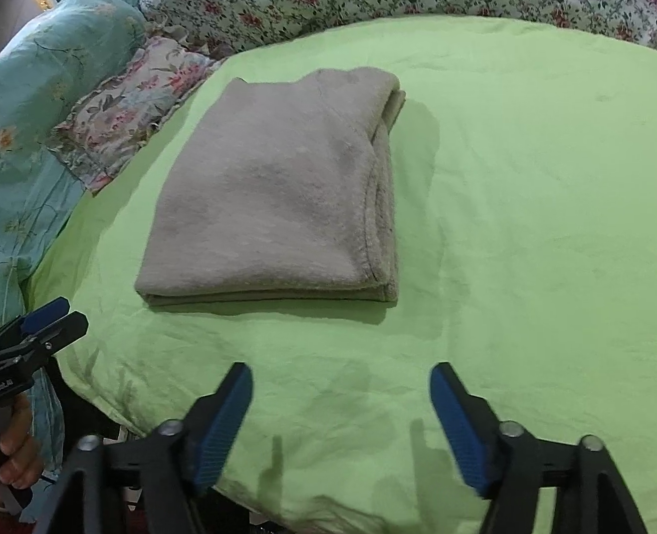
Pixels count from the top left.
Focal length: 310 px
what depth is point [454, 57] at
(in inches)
12.5 inches

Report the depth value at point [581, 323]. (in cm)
12.2 centimeters

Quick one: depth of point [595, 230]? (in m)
0.141 meters

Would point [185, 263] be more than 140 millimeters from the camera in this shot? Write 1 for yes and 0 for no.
1

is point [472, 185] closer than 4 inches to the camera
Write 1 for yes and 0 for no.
0

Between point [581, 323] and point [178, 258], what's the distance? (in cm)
29.3 centimeters

